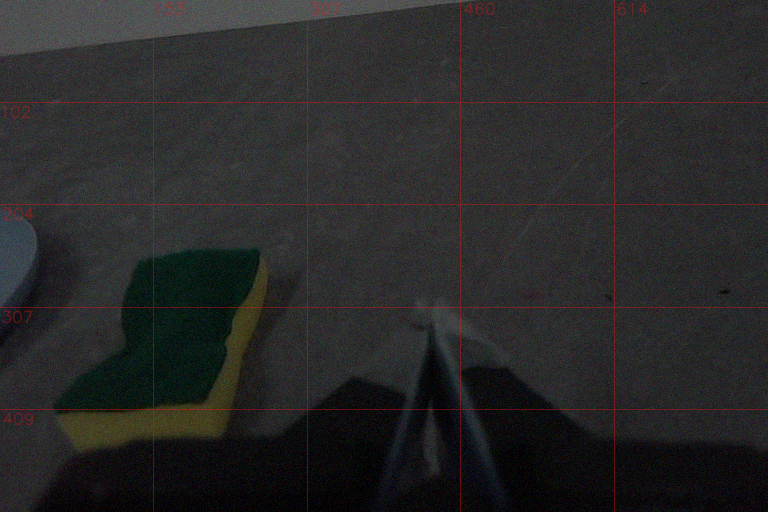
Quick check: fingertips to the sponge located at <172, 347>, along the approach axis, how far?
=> Around 11.3 cm to go.
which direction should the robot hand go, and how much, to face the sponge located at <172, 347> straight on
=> The move is 11.4 cm left and 8.4 cm down.
